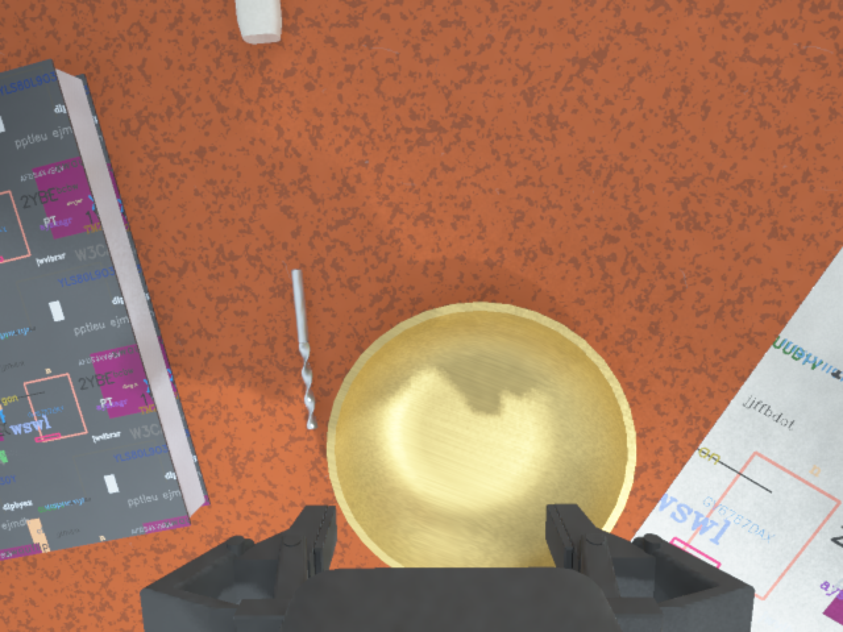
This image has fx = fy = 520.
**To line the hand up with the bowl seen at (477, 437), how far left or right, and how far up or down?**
16 millimeters right, then 6 millimeters up

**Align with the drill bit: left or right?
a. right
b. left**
b

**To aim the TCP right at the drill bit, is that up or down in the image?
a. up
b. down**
a

